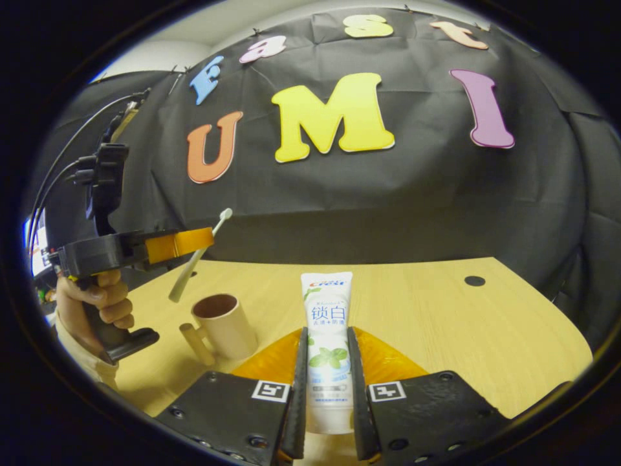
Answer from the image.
Who's farther from the camera here, the desk at [467, 324] or the toothpaste at [327, 324]?
the desk
Who's farther from the camera here, the surface at [249, 129] or the cup at [222, 325]?
the surface at [249, 129]
Who's farther from the camera here, the surface at [330, 306] or the surface at [259, 102]?
the surface at [259, 102]
